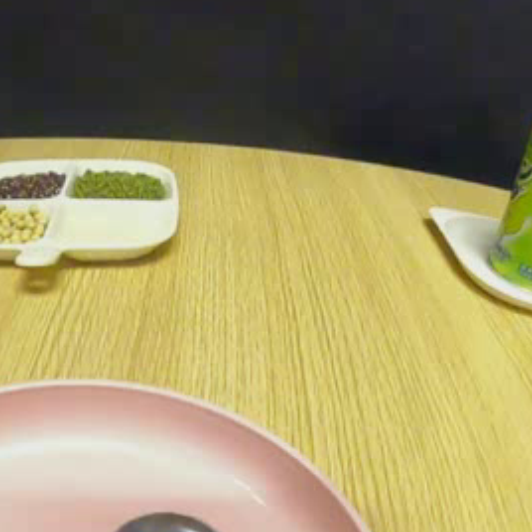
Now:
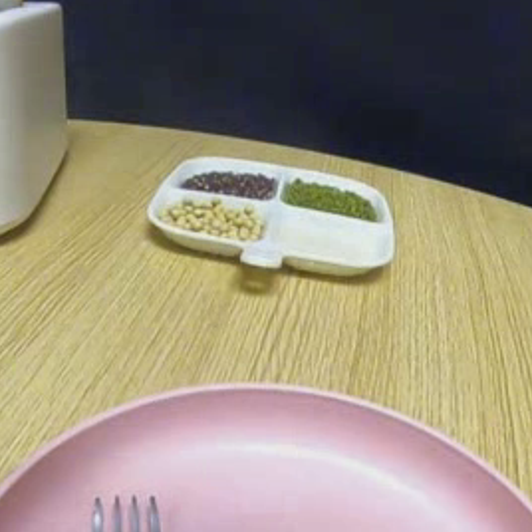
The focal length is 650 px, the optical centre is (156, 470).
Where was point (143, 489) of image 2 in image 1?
out of view
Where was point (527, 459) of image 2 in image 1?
[321, 411]
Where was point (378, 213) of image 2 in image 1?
[165, 190]
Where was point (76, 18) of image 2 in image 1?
out of view
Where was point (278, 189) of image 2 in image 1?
[67, 184]
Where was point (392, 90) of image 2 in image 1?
[181, 66]
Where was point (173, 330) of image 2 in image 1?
out of view
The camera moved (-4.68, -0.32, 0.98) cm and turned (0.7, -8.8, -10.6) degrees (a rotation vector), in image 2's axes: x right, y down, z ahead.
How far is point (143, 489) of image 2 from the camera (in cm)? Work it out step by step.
Same point in image 1: out of view, so can't triangulate
Estimated depth ≈ 22.5 cm
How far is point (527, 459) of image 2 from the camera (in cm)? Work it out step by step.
Same point in image 1: (321, 411)
Lens distortion: too large to triangulate
Estimated depth ≈ 26.0 cm
